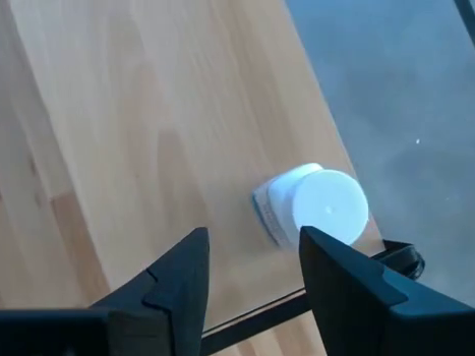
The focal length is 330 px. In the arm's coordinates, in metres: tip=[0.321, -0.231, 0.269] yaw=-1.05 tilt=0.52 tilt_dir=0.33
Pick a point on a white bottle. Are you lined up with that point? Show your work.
White bottle: pixel (315, 206)
Spot straight below the gripper: (222, 235)
Offset right in the picture: about 0.037 m
Offset up in the picture: about 0.014 m
Picture right, in the arm's axes = (cos(yaw), sin(yaw)) = (cos(-1.05), sin(-1.05)) = (0.498, -0.867)
Picture up, in the arm's axes = (-sin(yaw), cos(yaw)) = (0.867, 0.498)
Move = offset right * picture right + offset up * picture up = 0.037 * (0.498, -0.867) + 0.014 * (0.867, 0.498) = (0.031, -0.025) m
Target = tip + move = (0.321, -0.231) + (0.031, -0.025) = (0.352, -0.256) m
Length of the move = sqrt(0.031^2 + (-0.025)^2) = 0.040 m
Lined up (within 0.02 m)? 0.040 >= 0.02, so no
